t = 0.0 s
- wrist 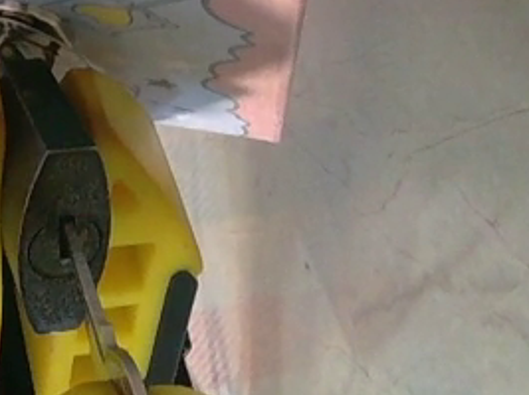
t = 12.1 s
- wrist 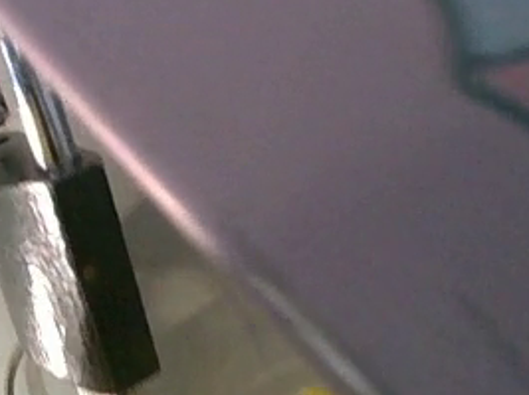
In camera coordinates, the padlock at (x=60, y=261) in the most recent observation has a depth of 10 centimetres.
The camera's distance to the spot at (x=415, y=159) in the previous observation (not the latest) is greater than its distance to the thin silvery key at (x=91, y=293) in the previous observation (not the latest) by 12 centimetres.
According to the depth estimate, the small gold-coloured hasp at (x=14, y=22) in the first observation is 12 centimetres from the camera.
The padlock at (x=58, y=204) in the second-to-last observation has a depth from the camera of 10 centimetres.
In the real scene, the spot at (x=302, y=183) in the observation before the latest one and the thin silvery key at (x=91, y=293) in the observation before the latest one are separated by 21 centimetres, point to point.
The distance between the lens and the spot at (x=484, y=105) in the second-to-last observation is 19 centimetres.
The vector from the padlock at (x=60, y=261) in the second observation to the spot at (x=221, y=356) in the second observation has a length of 3 centimetres.
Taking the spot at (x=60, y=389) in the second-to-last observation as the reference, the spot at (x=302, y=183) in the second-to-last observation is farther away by 18 centimetres.
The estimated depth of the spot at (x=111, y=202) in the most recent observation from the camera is 10 centimetres.
